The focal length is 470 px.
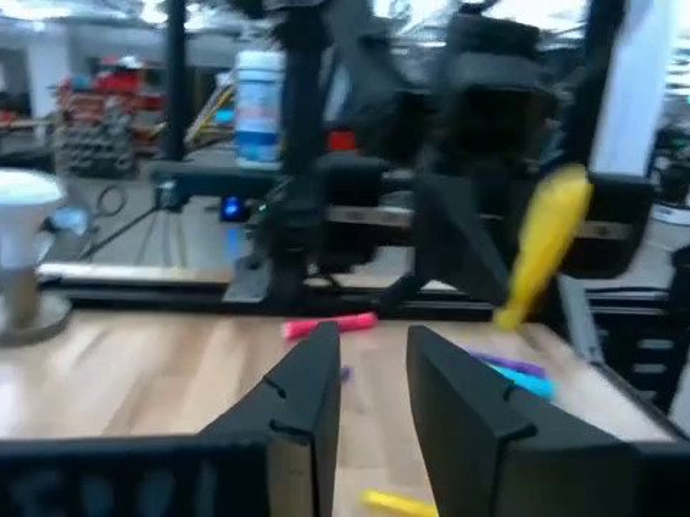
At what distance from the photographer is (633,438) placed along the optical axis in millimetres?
425

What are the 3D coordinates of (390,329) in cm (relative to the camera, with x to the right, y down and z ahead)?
(5.9, 9.3, 61.0)

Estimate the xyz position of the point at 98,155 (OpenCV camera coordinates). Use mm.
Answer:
(-2612, -1087, 4859)

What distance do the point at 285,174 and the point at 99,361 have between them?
295mm

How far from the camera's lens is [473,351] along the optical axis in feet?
1.865

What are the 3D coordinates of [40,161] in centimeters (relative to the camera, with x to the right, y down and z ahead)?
(-253.8, -80.9, 380.9)

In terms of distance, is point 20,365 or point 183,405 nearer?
point 183,405

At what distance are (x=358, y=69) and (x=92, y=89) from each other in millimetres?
5281

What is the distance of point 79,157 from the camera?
4.770 metres

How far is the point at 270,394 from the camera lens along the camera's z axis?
0.231 feet

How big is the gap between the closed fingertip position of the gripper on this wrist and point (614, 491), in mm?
71

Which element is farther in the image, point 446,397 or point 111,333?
point 111,333

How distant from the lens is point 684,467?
0.037m

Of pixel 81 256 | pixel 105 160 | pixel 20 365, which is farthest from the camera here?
pixel 105 160

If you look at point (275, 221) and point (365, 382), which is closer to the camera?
point (365, 382)

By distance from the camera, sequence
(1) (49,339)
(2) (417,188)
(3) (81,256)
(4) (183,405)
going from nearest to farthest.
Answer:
(2) (417,188), (4) (183,405), (1) (49,339), (3) (81,256)

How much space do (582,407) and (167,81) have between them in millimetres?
908

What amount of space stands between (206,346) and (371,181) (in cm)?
35.2

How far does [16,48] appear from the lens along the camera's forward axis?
4.306 m

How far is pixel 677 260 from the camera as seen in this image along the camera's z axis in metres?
0.706

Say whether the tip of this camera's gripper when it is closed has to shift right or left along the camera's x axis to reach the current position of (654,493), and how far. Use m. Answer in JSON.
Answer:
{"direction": "right", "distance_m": 0.017}

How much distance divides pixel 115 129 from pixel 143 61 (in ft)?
2.572

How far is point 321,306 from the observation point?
62.3 cm

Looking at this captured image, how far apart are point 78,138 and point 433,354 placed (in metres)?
5.548

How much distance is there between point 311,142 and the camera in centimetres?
56.2

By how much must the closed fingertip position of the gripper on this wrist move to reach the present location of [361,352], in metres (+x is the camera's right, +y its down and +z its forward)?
(0.011, 0.090, 0.436)

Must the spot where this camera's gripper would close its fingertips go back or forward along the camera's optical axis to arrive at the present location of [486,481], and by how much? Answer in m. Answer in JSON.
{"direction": "back", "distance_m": 0.045}
